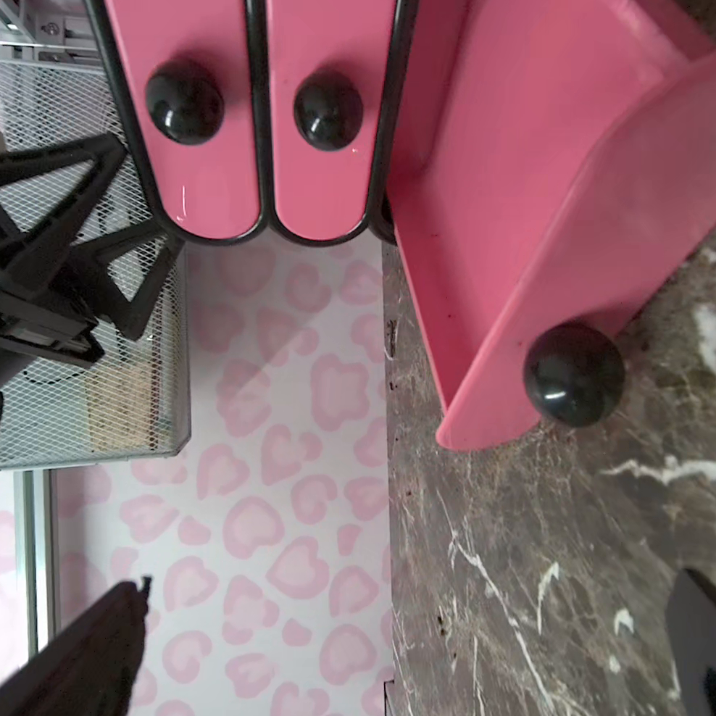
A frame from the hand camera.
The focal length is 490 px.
hand-frame displacement to the round black knob @ (575, 375) (centimeters; count right and up and forward as positive)	[5, 1, 6]
gripper-frame in-plane end effector move to the bottom drawer @ (556, 121) (centimeters; use signs: + is right and up)	[6, 7]
